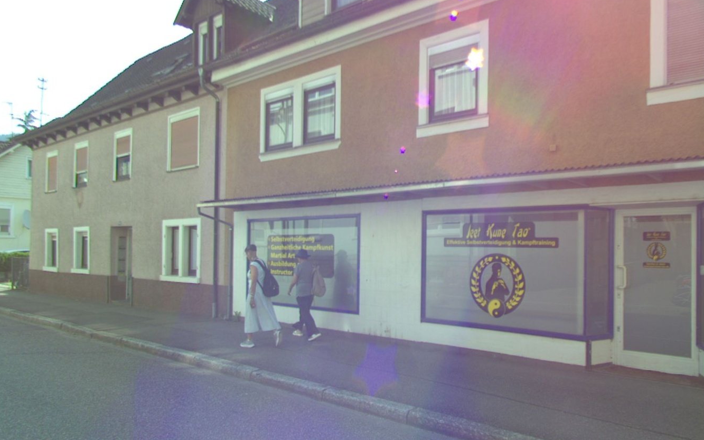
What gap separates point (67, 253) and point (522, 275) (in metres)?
15.8

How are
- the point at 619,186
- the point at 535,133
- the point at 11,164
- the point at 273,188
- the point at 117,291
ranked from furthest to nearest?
the point at 11,164 → the point at 117,291 → the point at 273,188 → the point at 535,133 → the point at 619,186

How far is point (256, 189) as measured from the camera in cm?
1115

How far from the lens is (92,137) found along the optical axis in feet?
54.9

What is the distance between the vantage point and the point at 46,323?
12458 millimetres

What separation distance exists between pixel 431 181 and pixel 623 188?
243cm

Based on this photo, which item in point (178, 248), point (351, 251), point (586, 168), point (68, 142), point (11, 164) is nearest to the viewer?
point (586, 168)

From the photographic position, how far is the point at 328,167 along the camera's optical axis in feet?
32.0

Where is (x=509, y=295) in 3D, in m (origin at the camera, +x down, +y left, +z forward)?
(1.03, -2.21, 7.30)

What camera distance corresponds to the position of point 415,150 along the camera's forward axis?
27.8 feet

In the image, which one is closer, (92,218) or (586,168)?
(586,168)

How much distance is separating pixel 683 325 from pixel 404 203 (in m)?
4.17

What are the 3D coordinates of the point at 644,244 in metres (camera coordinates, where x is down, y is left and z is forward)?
(0.31, -3.77, 6.72)

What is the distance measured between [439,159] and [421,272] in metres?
1.72

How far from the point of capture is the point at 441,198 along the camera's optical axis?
26.5ft

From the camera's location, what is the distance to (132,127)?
14936mm

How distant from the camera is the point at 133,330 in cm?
1066

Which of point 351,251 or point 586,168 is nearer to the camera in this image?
point 586,168

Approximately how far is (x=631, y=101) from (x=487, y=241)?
2510mm

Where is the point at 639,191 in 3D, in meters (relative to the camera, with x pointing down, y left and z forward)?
(-0.33, -3.46, 6.29)

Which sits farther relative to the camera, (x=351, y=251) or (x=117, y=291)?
(x=117, y=291)

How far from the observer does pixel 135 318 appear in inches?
499

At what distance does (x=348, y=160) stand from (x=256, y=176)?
2581 mm
